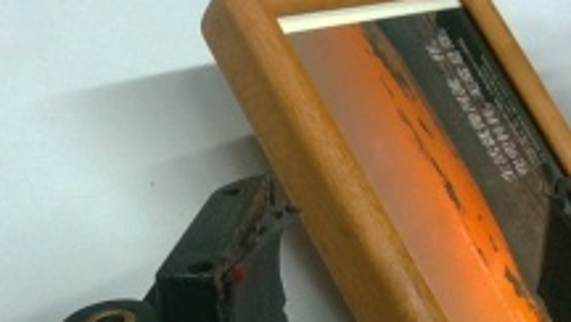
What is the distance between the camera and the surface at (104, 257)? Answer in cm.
16.8 centimeters

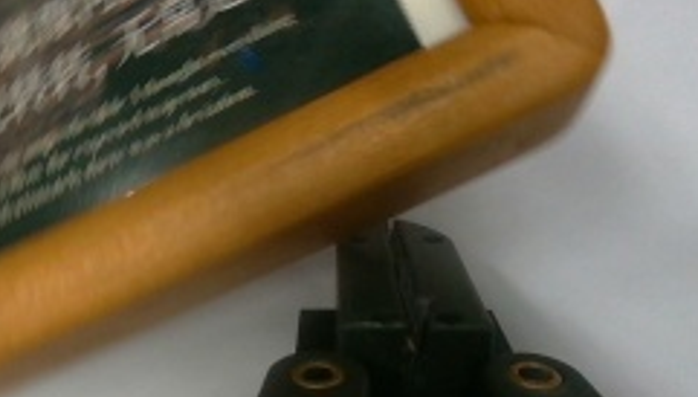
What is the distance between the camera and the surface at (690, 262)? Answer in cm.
13.4 centimeters

